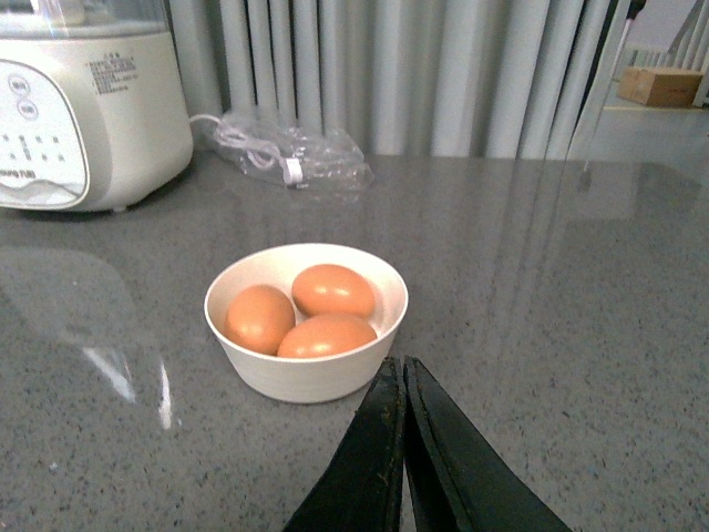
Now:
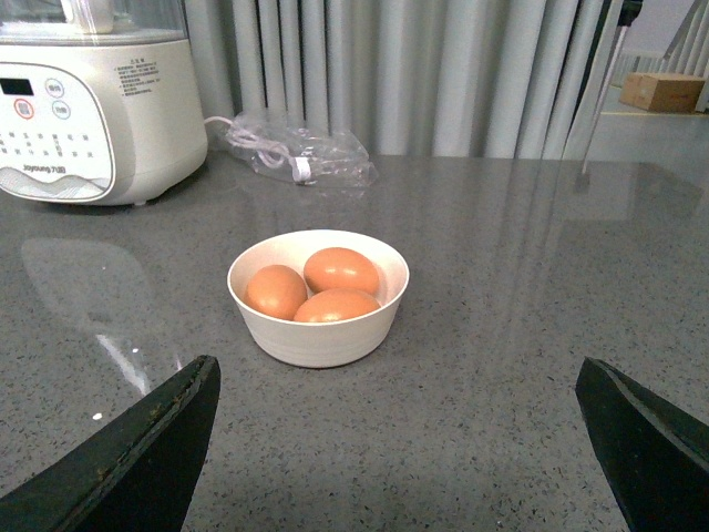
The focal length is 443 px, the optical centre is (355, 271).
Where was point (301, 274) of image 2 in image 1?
[289, 294]
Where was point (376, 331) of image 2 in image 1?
[371, 363]
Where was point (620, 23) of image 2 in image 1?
[627, 16]
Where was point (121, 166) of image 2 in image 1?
[96, 171]
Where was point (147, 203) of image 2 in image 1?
[127, 209]
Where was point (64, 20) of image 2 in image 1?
[30, 10]
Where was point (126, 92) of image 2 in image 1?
[100, 90]
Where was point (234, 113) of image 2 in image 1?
[222, 111]
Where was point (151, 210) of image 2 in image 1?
[131, 216]
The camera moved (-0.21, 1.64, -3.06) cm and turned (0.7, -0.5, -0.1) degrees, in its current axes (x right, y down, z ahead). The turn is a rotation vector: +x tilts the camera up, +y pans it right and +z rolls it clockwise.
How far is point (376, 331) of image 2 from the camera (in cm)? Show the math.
In image 1: (371, 363)
Lens distortion: small
Without the rotation = (371, 363) rotated by (-0.7, 0.5, 0.1) degrees = (375, 369)
Disparity in y = 369 − 331 = 38 px
Pixels from centre = 369 − 271 = 98 px
Depth = (focal length × move down − pixels from centre × move ahead) ÷ disparity = (443 × 1.64 − 98 × (-3.06)) ÷ 38 = (726.52 − (-299.88)) ÷ 38 = 1026.4 ÷ 38 = 27.0 cm
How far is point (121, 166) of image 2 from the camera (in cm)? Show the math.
In image 1: (96, 171)
Lens distortion: small
Without the rotation = (96, 171) rotated by (-0.7, 0.5, 0.1) degrees = (102, 177)
Disparity in x = 102 − 121 = -19 px
Pixels from centre = 102 − 355 = -253 px
Depth = (focal length × move right − pixels from centre × move ahead) ÷ disparity = (443 × (-0.21) − (-253) × (-3.06)) ÷ (-19) = (-93.03 − 774.18) ÷ (-19) = -867.21 ÷ (-19) = 45.6 cm
